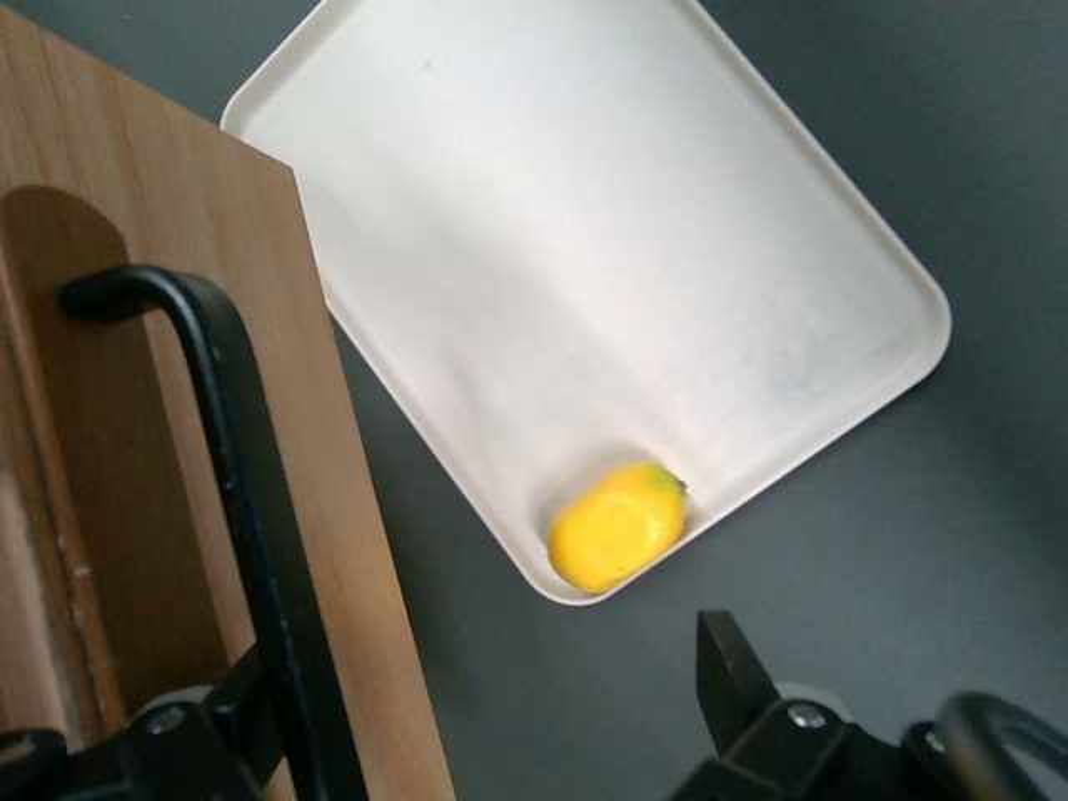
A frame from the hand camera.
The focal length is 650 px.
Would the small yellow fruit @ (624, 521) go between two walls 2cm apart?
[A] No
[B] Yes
A

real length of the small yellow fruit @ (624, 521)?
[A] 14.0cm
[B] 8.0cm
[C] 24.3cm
B

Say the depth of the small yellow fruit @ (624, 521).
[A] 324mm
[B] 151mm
A

